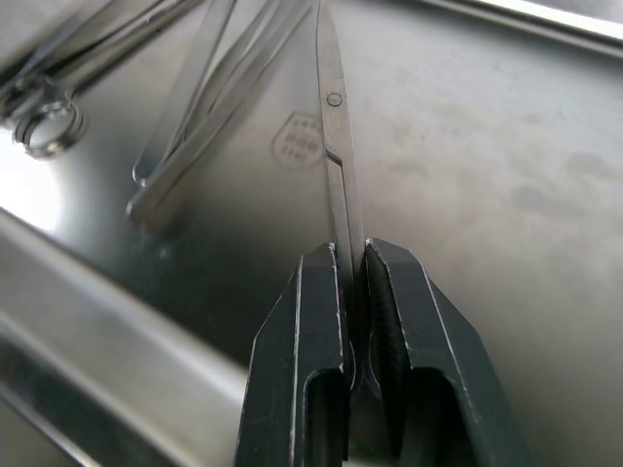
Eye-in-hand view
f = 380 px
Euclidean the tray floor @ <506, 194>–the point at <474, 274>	29 mm.
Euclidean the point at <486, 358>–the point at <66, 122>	147 mm.
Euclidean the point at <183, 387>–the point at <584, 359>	97 mm.
